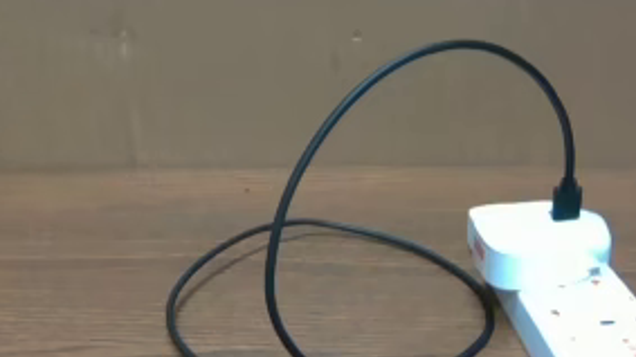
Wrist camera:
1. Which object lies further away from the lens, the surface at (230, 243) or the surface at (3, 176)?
surface at (3, 176)
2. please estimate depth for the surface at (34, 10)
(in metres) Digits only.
0.58
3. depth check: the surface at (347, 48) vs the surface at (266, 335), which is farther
surface at (347, 48)
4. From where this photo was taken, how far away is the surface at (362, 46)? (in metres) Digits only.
0.59
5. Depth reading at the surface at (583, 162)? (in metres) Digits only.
0.63
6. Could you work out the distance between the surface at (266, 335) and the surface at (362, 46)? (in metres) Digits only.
0.27
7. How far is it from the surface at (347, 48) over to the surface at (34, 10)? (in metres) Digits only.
0.26
